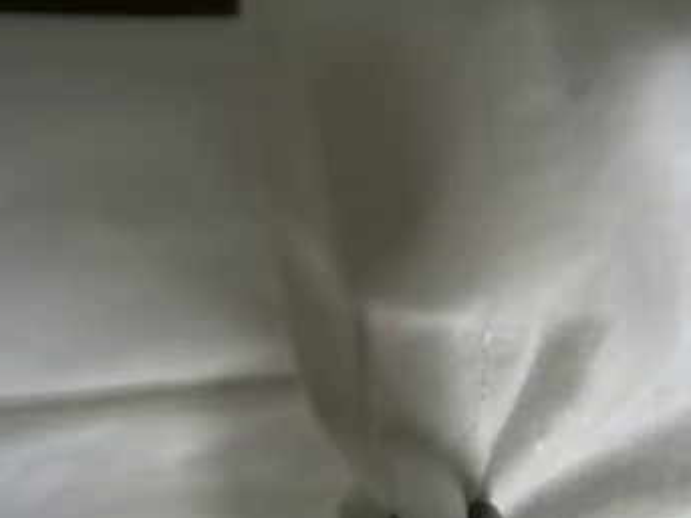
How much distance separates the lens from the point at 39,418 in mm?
127

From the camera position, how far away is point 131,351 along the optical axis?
0.119m

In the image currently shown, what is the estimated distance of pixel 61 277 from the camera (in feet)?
0.370

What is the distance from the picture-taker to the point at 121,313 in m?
0.115

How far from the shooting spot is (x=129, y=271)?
111 millimetres

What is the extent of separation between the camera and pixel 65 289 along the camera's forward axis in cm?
11.4

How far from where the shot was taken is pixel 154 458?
129mm
